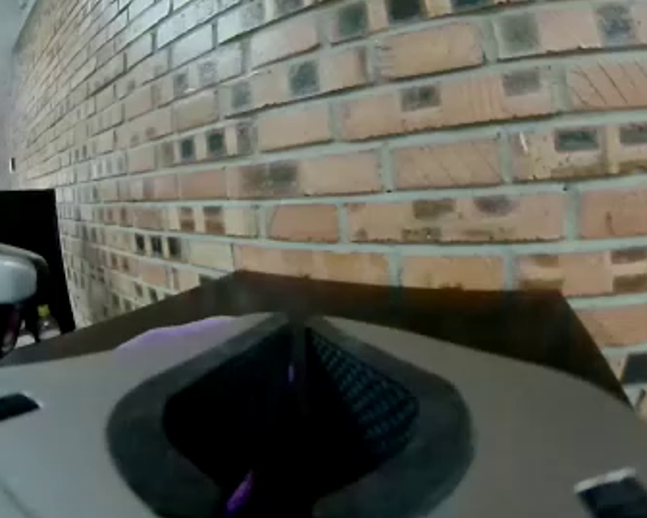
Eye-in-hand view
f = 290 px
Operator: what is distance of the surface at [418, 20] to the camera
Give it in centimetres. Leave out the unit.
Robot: 23.6
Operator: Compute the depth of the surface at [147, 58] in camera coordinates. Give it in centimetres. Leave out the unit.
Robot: 43.3
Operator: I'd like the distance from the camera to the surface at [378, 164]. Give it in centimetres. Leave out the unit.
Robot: 31.1
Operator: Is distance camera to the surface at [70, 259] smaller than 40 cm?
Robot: no
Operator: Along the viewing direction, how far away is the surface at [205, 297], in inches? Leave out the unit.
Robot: 12.8
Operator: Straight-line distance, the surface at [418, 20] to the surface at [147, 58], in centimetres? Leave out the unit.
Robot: 53.6
